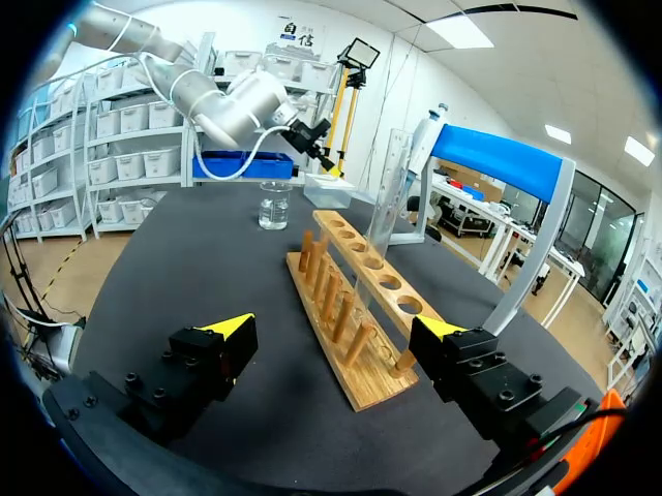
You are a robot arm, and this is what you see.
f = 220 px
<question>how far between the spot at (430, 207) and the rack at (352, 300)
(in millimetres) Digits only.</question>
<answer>2873</answer>
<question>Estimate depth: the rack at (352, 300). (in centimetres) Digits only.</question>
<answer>17.6</answer>
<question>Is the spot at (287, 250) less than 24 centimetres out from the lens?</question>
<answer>No</answer>
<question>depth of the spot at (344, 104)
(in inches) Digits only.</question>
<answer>83.6</answer>
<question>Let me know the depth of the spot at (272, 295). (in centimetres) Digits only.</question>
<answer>26.2</answer>
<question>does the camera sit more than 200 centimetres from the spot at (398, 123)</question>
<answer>Yes</answer>
